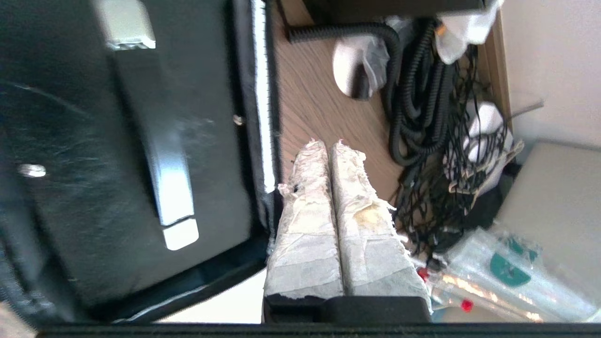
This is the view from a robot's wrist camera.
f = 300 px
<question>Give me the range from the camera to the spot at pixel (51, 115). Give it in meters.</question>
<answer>0.196 m</answer>
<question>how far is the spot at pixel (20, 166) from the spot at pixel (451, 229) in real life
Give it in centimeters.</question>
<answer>95.3 cm</answer>
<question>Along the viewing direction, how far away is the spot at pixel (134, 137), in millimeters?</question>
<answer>229 mm</answer>
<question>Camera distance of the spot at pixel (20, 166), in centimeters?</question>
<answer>19.6 cm</answer>
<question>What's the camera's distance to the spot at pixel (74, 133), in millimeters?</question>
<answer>207 mm</answer>
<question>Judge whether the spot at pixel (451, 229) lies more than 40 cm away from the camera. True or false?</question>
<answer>true</answer>
